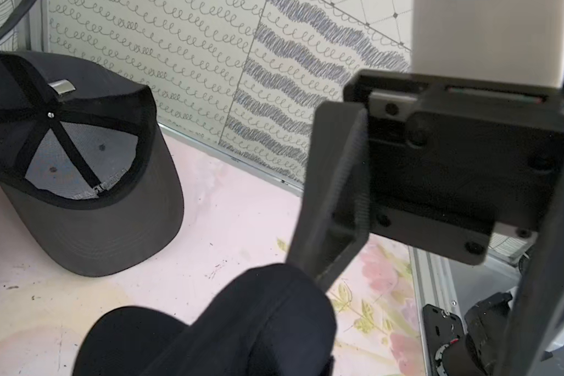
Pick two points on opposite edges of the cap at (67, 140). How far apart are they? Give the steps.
Actual size ≈ 17.8 cm
Edge pixels: (5, 192), (137, 83)
Size in the image = √((137 - 5)² + (192 - 83)²) = 171 px
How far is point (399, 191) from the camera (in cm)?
16.5
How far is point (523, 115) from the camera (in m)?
0.121
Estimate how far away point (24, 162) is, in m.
0.455
